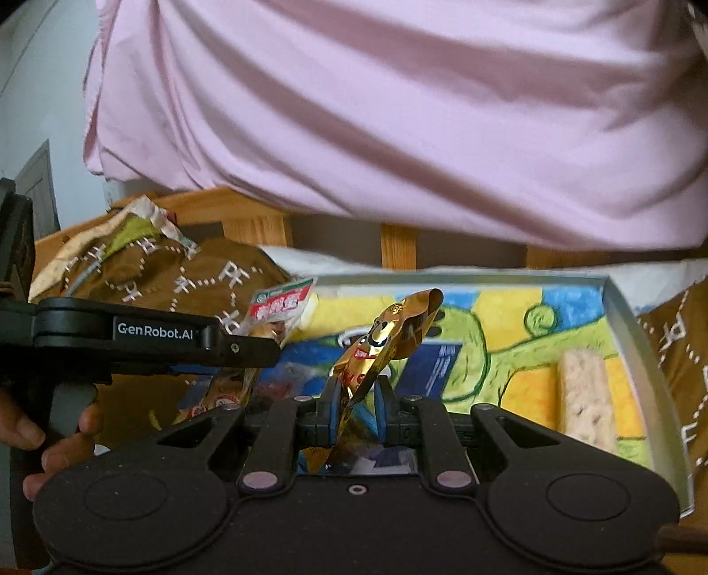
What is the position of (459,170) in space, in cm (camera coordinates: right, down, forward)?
(10.5, -14.0, 31.3)

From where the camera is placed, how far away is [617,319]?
232mm

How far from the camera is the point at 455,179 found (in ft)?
1.043

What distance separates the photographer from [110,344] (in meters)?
0.084

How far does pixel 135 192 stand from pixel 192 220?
8.30 inches

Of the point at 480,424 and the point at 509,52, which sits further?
the point at 509,52

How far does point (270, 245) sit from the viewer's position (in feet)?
1.559

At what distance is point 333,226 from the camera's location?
0.452 meters

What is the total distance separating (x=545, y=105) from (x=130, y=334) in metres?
0.442

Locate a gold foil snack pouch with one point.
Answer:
(385,340)

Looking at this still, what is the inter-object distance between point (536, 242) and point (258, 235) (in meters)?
0.381

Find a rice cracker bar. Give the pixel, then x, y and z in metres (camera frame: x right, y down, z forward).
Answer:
(583, 398), at (0.142, 0.058, 0.167)

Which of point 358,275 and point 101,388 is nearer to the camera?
point 101,388

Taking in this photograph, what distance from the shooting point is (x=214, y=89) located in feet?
1.277

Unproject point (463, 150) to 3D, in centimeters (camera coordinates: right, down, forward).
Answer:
(11.4, -16.8, 31.7)

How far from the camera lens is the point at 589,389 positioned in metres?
0.171

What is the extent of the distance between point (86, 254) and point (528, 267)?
1.908ft

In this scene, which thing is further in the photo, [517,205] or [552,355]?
[517,205]

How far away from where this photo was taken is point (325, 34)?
0.331m
